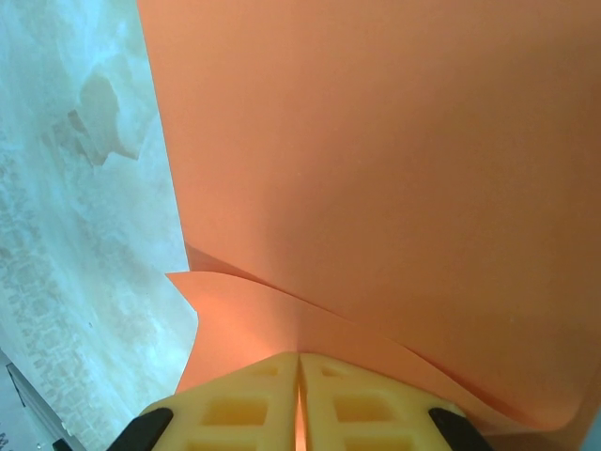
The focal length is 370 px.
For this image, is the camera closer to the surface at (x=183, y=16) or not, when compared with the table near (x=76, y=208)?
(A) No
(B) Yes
(B)
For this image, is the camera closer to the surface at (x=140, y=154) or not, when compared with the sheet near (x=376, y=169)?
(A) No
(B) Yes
(A)
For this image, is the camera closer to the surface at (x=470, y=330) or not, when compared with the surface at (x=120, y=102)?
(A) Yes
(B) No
(A)
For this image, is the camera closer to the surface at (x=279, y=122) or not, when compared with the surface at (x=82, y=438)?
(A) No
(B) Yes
(B)
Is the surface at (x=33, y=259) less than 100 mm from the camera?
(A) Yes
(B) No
(B)
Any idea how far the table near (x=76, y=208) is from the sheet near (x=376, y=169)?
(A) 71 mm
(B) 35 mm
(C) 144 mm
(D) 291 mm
(C)
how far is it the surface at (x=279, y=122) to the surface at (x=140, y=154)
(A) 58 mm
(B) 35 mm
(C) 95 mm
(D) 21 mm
(A)
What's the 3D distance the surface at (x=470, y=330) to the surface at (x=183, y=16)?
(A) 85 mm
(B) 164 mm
(A)
